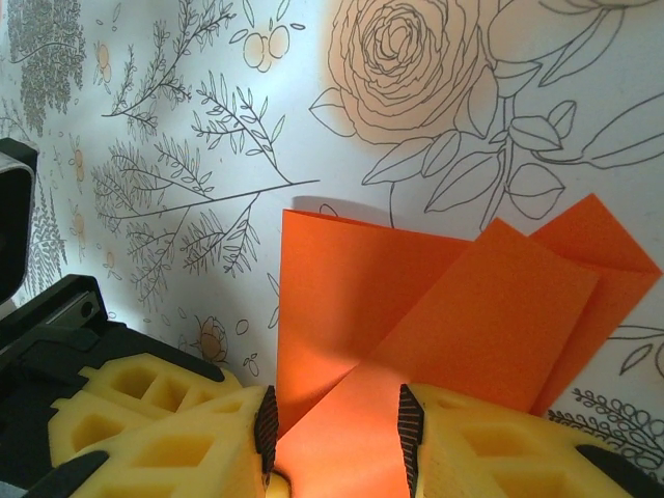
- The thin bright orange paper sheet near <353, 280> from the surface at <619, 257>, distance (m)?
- 0.053 m.
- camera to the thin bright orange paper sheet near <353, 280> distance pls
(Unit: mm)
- 96 mm.
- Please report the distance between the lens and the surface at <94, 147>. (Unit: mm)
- 197 mm.
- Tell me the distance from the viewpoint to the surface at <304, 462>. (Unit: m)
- 0.111 m.
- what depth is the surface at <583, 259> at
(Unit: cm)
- 6.7 cm.
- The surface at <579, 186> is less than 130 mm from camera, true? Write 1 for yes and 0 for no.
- 1
